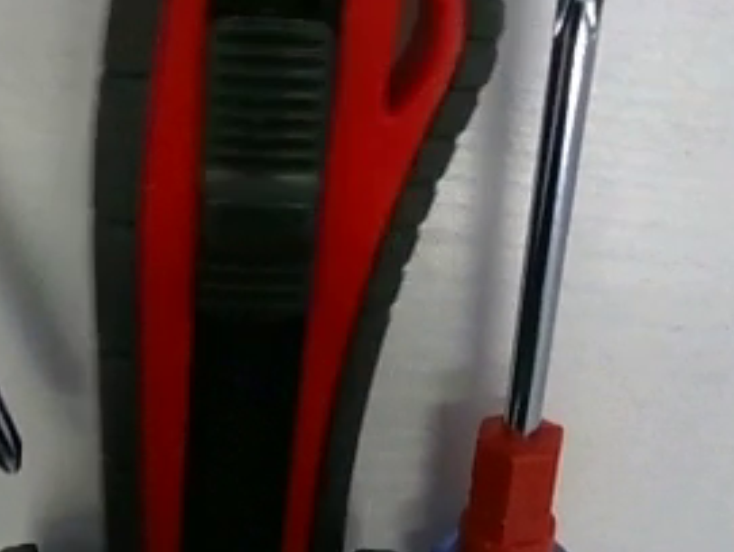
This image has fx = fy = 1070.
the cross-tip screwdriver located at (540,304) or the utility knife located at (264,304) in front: The utility knife
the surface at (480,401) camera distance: 147 millimeters
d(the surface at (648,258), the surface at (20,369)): 82 millimeters
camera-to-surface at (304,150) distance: 111 millimeters
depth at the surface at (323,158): 112 millimeters
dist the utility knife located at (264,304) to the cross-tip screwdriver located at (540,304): 38 millimeters
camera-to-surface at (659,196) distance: 141 millimeters
